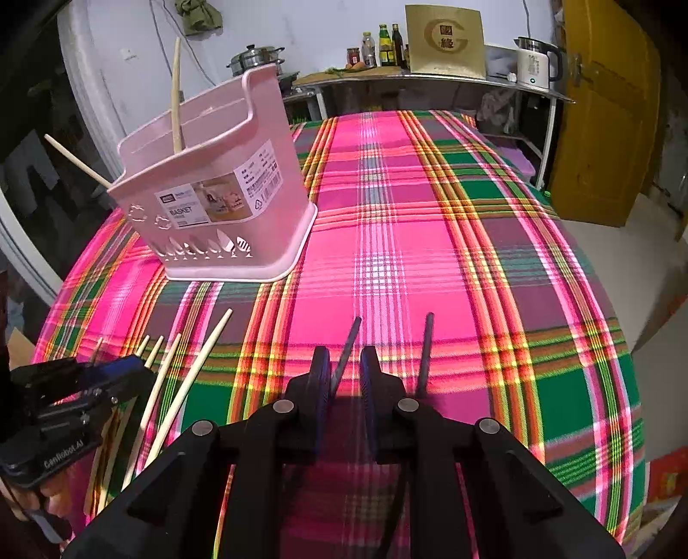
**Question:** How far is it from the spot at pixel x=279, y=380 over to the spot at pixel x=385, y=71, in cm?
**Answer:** 115.9cm

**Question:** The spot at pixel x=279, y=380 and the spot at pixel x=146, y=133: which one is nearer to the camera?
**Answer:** the spot at pixel x=279, y=380

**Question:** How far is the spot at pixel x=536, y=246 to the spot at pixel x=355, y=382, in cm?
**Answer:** 16.7cm

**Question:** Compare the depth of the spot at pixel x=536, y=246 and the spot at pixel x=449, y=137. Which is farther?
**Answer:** the spot at pixel x=449, y=137

